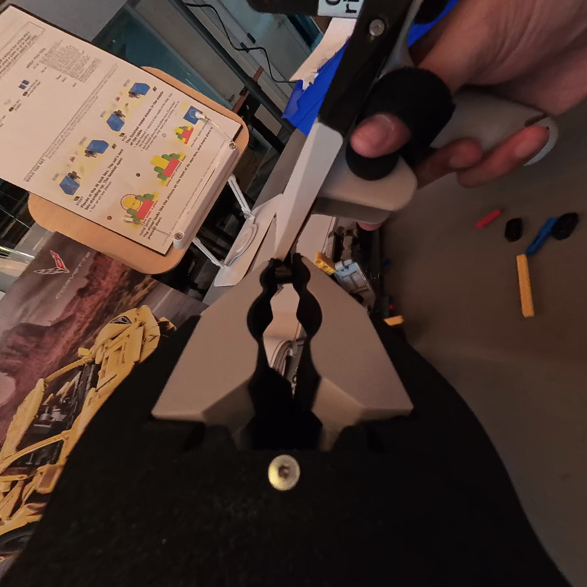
[request] Distance of the spot at (523, 233) from the lens?
[reply] 165 millimetres
[request] Distance of the spot at (564, 17) from the lens?
[reply] 100 millimetres
[request] Distance of the spot at (22, 451) from the lens?
[reply] 290 millimetres
[request] Distance of the spot at (130, 107) from the lens?
[reply] 438 millimetres
[request] Distance of the spot at (160, 66) from the lens?
[reply] 3564 millimetres
[request] Distance of the spot at (382, 417) from the lens?
[reply] 64 millimetres
[request] Estimate the real-world distance between the spot at (447, 371) and the spot at (22, 451).
[reply] 443 millimetres
